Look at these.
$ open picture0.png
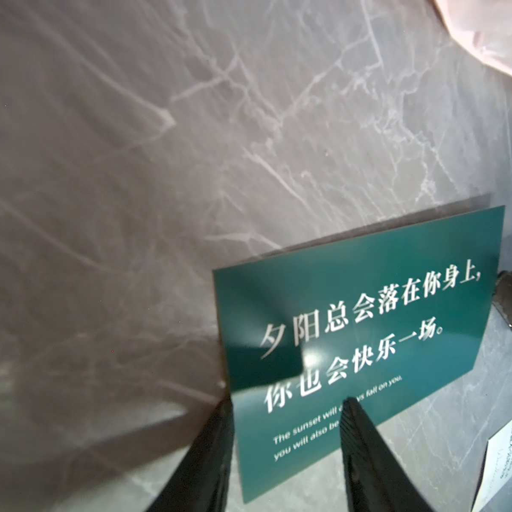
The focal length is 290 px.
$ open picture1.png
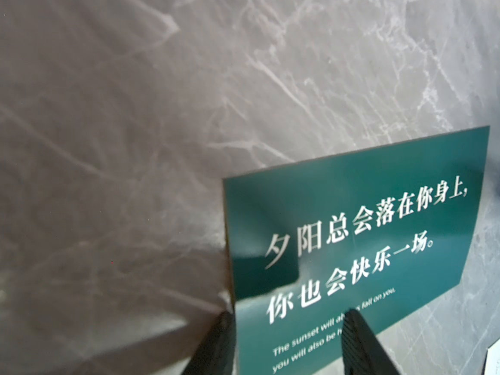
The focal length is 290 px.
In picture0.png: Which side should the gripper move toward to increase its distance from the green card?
Left
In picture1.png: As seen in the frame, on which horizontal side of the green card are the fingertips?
Left
